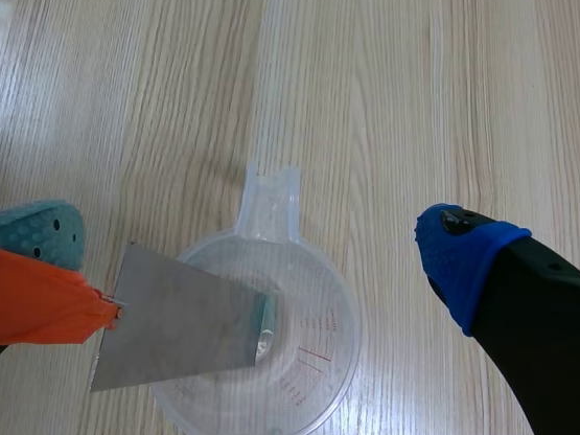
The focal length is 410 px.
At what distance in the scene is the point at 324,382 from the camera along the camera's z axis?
186 mm

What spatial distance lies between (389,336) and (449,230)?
20.1 centimetres

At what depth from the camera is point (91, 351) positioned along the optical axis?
24.5cm

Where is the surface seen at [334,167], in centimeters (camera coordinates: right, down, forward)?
(3.3, -3.6, 29.9)

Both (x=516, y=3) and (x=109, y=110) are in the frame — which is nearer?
(x=109, y=110)

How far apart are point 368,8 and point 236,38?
0.115 metres

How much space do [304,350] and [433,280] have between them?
178mm

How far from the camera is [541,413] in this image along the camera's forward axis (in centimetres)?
7.6

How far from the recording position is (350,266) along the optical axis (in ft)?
0.939

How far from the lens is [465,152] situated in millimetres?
323

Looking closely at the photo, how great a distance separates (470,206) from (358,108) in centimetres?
11.5

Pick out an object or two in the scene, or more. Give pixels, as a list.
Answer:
- grey metal strip (180, 327)
- beaker (315, 380)

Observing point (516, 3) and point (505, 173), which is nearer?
point (505, 173)

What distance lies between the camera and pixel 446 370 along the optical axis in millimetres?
285

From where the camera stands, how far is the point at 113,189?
265 millimetres

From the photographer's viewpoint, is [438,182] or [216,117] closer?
[216,117]

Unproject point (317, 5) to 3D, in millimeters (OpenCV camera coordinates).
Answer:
(22, -171, 324)

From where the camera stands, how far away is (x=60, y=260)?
0.336ft
